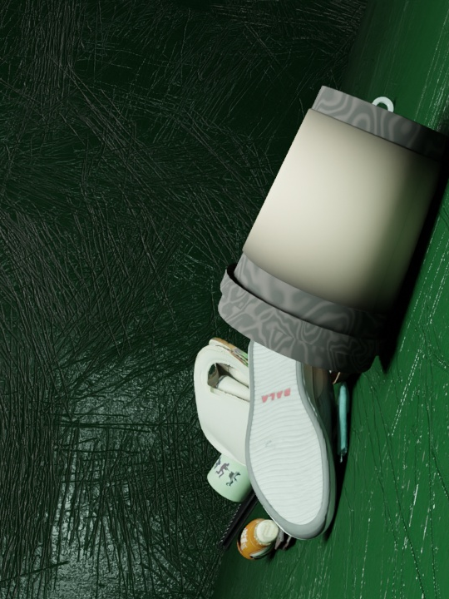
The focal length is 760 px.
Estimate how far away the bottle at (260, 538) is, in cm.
120.6
